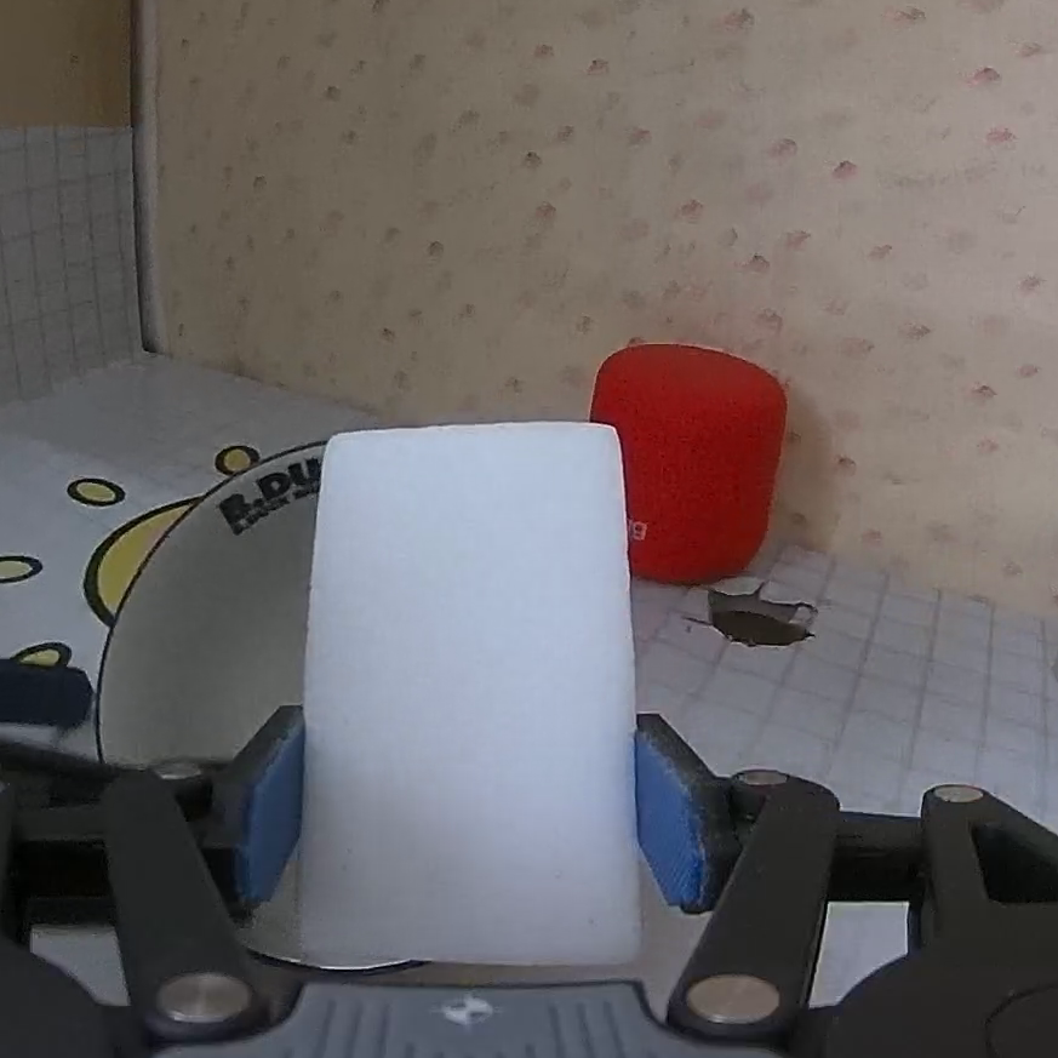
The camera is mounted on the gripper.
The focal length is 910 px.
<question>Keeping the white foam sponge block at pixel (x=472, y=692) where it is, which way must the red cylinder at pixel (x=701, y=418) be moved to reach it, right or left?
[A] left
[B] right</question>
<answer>[A] left</answer>
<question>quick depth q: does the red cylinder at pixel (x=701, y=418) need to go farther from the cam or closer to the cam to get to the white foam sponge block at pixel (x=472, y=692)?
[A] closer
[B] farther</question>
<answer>[A] closer</answer>
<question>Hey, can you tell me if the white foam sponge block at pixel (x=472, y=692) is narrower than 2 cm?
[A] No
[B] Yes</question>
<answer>[A] No</answer>
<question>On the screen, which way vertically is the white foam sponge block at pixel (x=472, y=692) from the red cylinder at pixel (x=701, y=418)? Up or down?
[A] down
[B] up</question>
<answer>[A] down</answer>
